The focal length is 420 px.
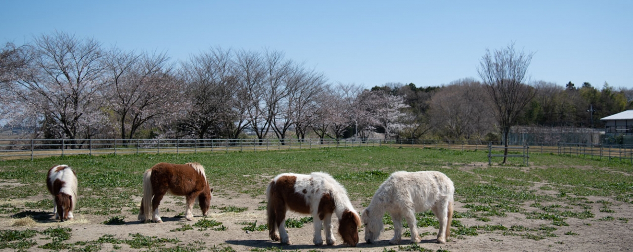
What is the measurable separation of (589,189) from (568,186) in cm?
82

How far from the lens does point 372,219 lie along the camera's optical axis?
6492mm

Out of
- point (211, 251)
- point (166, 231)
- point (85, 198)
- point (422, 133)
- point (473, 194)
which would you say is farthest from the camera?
point (422, 133)

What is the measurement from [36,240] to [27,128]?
28.2m

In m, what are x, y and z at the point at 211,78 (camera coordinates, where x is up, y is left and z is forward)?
(4.52, 10.02, 40.56)

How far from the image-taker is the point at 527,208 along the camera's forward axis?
10109 mm

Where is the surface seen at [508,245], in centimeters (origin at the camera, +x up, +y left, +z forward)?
(-183, -293, 648)

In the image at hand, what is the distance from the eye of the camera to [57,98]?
28.9 m

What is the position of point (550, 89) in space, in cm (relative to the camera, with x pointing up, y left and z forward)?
(627, -3988, 7212)

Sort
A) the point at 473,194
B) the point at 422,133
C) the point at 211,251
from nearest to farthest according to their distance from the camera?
the point at 211,251 → the point at 473,194 → the point at 422,133

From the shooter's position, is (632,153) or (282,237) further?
(632,153)

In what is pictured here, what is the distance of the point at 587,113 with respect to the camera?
65.1 m

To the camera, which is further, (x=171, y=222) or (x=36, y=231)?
(x=171, y=222)

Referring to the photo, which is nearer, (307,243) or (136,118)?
(307,243)

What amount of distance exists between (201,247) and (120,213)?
3.66 m

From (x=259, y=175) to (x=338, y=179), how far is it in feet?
11.2

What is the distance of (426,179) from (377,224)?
1.15 metres

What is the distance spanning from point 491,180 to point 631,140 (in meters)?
37.2

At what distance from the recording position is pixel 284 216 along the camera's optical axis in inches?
263

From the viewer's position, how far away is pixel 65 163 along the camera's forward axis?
19234 millimetres

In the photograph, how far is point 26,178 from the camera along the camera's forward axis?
1373cm

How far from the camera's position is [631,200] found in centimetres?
1145

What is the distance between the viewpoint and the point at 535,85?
6419cm
